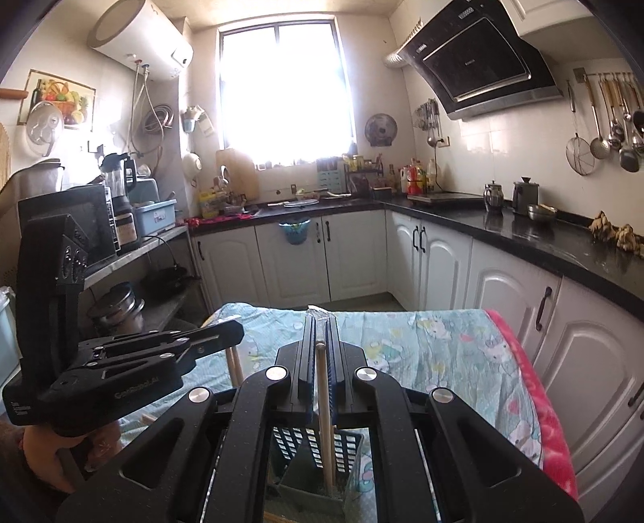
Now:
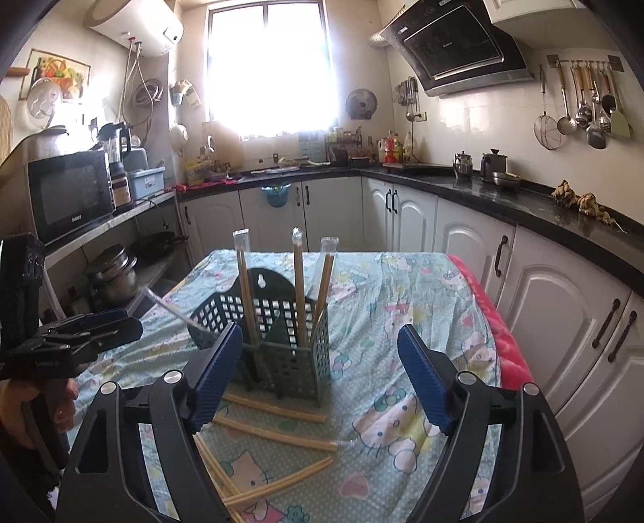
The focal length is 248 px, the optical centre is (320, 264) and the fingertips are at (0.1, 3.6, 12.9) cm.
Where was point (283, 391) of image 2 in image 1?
[304, 506]
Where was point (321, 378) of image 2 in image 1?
[349, 491]
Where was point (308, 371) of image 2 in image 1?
[336, 506]
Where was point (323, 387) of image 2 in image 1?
[351, 501]
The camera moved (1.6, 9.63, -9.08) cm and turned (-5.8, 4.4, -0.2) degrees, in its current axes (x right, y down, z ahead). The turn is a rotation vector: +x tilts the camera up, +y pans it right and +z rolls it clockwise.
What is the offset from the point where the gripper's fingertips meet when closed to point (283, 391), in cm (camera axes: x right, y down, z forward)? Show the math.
Same point in image 1: (304, 506)
Lens distortion: too large to triangulate
Estimated depth ≈ 30.2 cm
Right of the camera ≈ -5.0 cm
Down from the camera ≈ 17.2 cm
From the fingertips = (right, down, depth) − fingertips = (-5.0, 17.2, 30.2) − (0.1, 3.6, 12.9) = (-5.1, 13.6, 17.3) cm
Would the fingertips close on that exact spot? no
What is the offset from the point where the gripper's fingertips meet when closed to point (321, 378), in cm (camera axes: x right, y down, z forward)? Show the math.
Same point in image 1: (349, 491)
Lens distortion: too large to triangulate
Estimated depth ≈ 29.2 cm
Right of the camera ≈ 0.2 cm
Down from the camera ≈ 14.6 cm
From the fingertips = (right, down, depth) − fingertips = (0.2, 14.6, 29.2) − (0.1, 3.6, 12.9) = (0.1, 11.0, 16.3) cm
Would the fingertips close on that exact spot? no
